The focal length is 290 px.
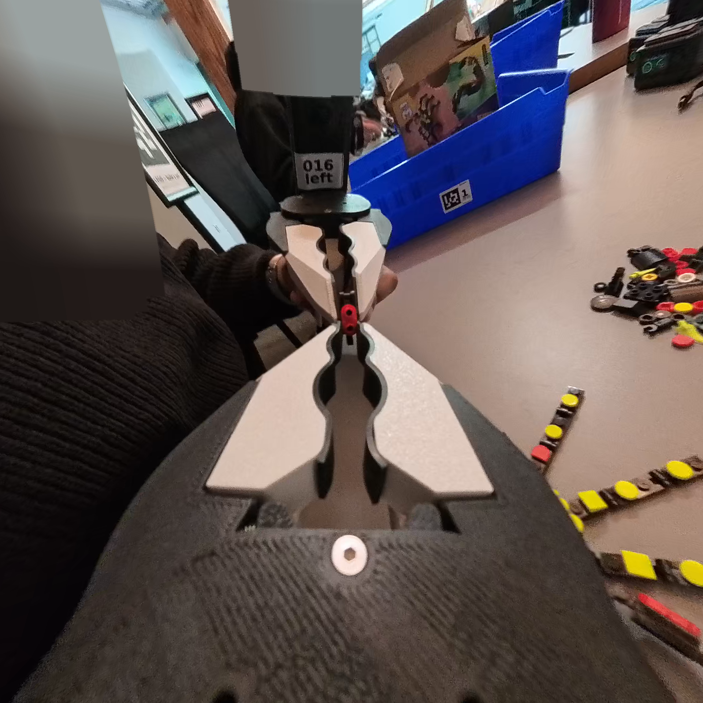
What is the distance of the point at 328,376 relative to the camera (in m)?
0.102

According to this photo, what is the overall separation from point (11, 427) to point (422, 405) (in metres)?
0.186

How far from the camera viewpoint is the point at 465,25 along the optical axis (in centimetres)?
41.4

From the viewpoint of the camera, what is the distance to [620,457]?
0.513 ft

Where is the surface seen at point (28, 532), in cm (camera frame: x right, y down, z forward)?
(-14.5, 8.2, 13.3)

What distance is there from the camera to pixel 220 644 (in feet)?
0.133

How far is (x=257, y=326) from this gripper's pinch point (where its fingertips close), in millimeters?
285

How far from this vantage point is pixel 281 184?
1.020 meters

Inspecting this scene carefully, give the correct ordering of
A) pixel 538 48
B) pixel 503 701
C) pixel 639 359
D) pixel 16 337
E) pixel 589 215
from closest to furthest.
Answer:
pixel 503 701 < pixel 16 337 < pixel 639 359 < pixel 589 215 < pixel 538 48

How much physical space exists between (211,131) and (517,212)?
128.8 centimetres

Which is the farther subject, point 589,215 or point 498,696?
point 589,215

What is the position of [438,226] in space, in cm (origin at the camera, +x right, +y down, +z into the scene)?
(13.0, -18.7, 44.2)

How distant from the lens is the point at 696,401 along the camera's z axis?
158 millimetres

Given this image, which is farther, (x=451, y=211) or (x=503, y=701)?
(x=451, y=211)

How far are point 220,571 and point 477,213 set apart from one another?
0.475 metres

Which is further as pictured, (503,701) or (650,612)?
(650,612)

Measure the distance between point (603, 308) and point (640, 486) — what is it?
0.441 ft

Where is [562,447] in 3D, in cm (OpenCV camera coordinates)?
(12.3, 5.6, 17.2)

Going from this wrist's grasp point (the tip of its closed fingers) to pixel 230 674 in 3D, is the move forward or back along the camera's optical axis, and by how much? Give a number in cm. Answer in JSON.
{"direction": "back", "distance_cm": 11.4}

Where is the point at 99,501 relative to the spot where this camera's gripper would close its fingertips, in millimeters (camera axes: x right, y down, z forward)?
(-135, 95, 6)

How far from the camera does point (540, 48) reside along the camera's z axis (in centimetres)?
56.4

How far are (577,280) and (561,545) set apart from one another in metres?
0.268

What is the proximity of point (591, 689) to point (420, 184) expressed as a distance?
0.450 meters

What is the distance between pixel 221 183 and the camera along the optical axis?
1074 millimetres

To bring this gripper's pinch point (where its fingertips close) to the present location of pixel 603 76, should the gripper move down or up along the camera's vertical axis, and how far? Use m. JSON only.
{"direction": "up", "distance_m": 0.516}

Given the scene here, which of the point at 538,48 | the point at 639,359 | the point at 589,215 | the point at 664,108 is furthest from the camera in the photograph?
the point at 538,48

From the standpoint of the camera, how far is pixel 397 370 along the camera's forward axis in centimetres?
10.0
